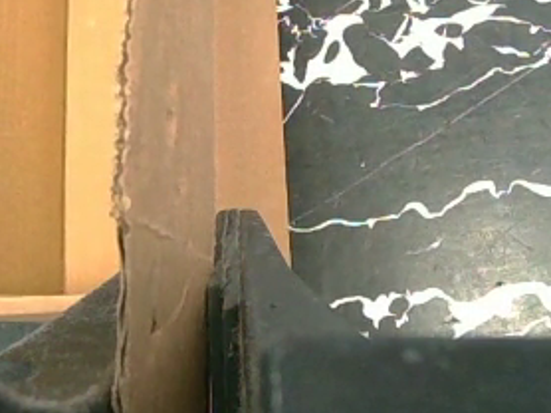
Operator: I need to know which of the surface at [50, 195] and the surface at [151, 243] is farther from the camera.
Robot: It's the surface at [50, 195].
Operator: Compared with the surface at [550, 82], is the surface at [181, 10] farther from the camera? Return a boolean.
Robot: False
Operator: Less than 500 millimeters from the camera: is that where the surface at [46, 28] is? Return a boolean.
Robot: True
